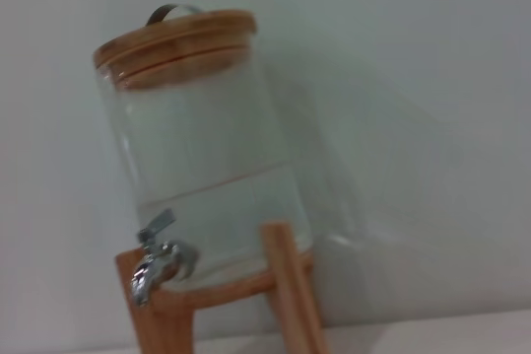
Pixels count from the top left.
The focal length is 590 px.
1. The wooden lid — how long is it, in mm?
144 mm
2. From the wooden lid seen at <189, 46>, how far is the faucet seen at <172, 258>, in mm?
173 mm
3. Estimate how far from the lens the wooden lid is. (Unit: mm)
488 mm
